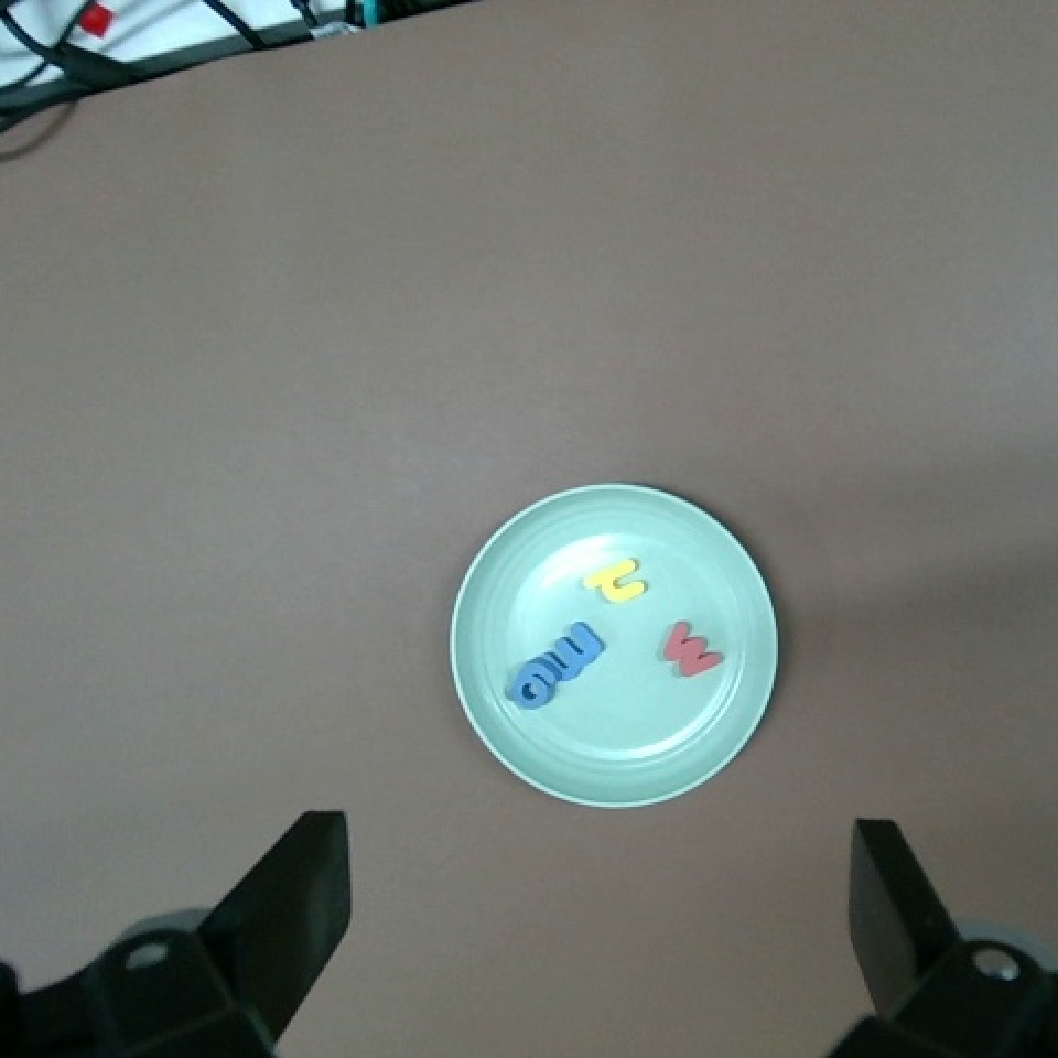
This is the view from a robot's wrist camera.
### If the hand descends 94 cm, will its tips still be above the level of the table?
No.

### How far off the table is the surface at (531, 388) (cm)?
Around 0 cm.

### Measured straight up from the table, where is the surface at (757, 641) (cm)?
Around 2 cm.

